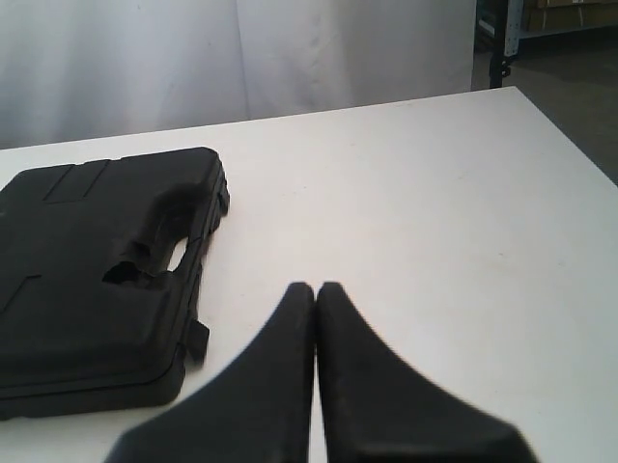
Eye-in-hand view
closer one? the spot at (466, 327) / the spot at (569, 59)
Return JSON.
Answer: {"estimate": "spot at (466, 327)"}
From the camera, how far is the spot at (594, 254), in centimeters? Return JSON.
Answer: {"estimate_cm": 39.3}
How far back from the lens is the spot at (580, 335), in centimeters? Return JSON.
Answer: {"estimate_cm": 32.7}
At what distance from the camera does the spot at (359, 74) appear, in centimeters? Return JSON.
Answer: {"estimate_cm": 90.9}
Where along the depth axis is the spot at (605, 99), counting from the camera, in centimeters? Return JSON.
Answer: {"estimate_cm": 270.5}
